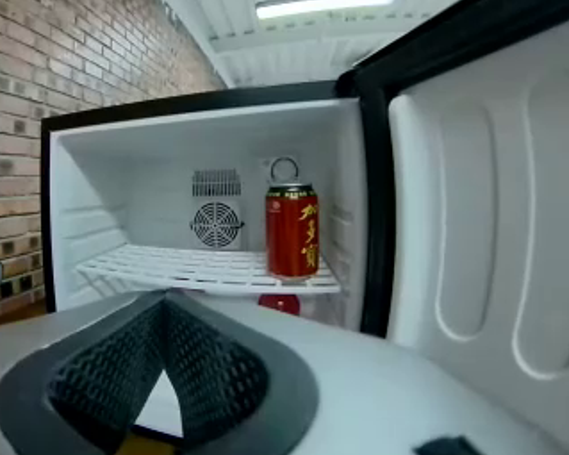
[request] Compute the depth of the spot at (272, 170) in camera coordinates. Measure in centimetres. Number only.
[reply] 46.6
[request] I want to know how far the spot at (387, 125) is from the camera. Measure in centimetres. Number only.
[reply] 20.4
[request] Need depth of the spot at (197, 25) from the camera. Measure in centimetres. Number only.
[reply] 188.7
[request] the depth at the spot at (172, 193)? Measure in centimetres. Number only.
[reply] 46.3
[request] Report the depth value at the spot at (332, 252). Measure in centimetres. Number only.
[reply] 36.3
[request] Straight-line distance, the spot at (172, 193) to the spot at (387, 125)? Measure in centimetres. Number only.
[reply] 38.3
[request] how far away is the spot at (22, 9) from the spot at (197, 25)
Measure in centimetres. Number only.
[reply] 193.4
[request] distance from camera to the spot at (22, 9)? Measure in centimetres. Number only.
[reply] 34.8
